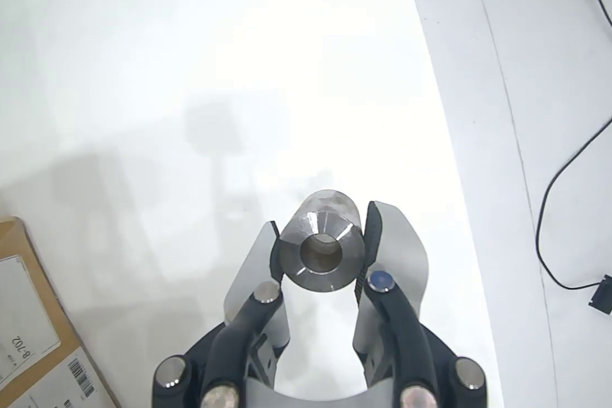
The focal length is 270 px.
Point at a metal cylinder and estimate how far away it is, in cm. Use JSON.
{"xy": [321, 241], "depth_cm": 10.7}
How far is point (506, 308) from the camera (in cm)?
86.3
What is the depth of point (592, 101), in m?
0.793
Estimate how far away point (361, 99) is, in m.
0.193
